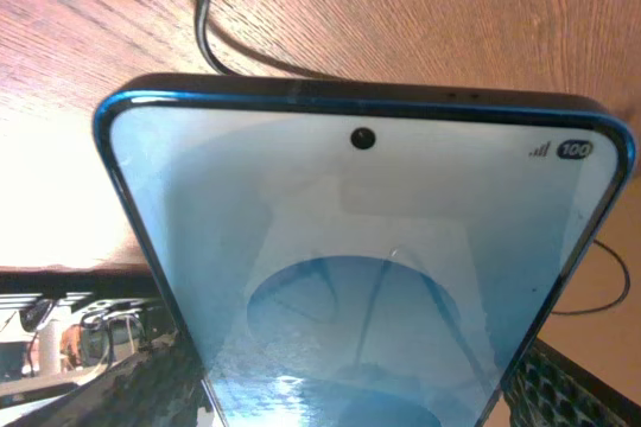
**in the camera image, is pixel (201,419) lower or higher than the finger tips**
lower

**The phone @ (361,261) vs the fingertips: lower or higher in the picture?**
higher

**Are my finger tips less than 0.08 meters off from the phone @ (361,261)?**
yes

